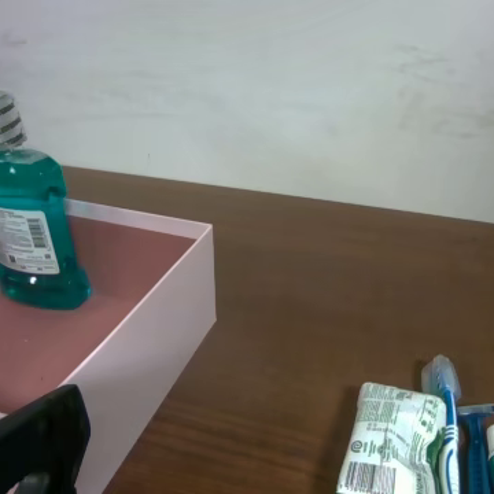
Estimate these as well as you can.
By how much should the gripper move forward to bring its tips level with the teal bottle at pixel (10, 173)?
About 0.230 meters
